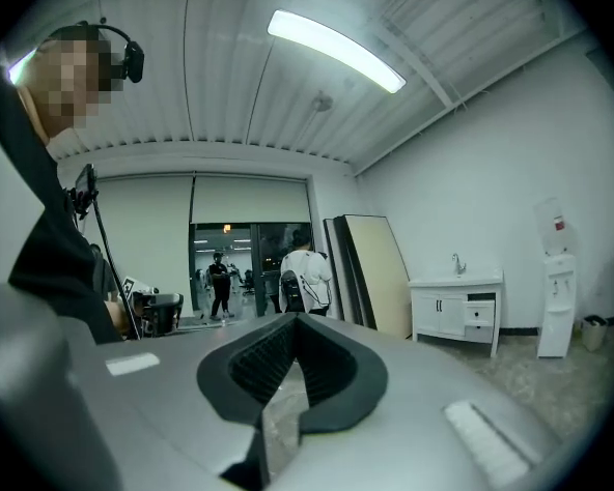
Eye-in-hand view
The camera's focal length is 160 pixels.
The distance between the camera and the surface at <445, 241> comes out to 1.70 metres.
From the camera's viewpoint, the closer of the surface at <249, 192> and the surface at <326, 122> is the surface at <326, 122>.
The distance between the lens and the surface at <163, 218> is 1.62 metres.
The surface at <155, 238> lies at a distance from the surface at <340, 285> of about 2.59 metres.
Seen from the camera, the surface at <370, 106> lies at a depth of 1.49 metres.
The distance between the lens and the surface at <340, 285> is 2.16 metres.
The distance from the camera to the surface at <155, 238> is 1.55 metres.
